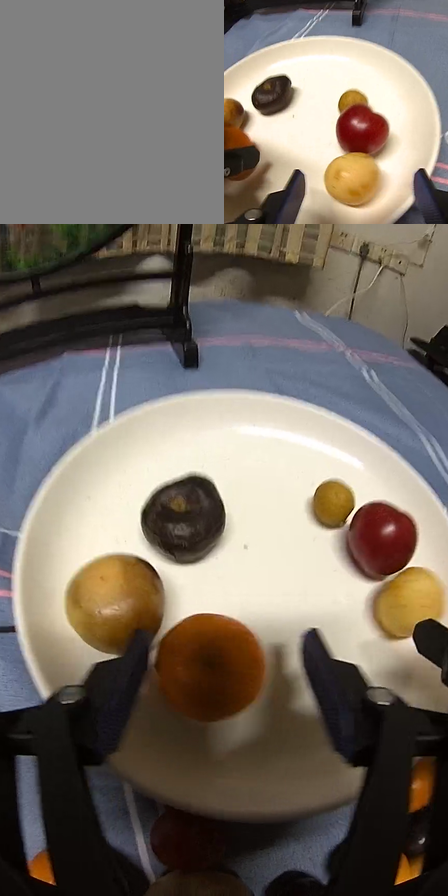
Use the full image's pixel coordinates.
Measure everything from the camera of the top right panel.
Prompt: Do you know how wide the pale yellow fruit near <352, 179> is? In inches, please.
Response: 1.5

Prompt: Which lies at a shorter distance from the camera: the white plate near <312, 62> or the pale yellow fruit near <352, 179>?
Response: pale yellow fruit

